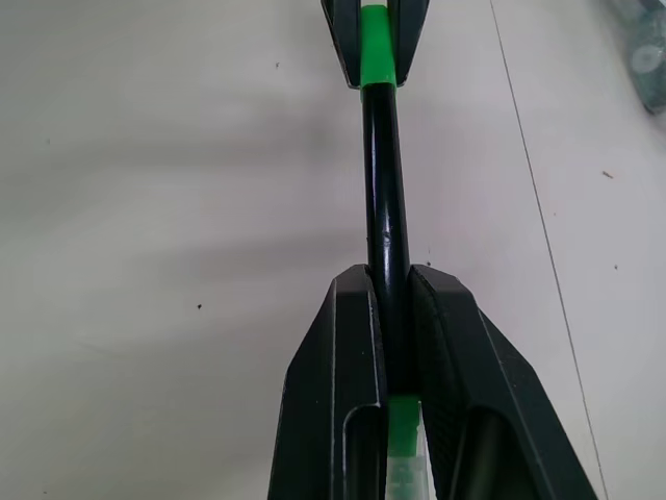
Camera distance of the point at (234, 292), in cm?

Roughly 18.2 cm

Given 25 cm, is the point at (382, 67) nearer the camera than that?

Yes

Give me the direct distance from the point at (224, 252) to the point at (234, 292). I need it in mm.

Roughly 18 mm

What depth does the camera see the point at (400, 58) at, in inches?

Roughly 4.4 in

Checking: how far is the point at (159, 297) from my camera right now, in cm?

Roughly 16.9 cm

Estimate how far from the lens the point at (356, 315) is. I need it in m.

Roughly 0.072 m

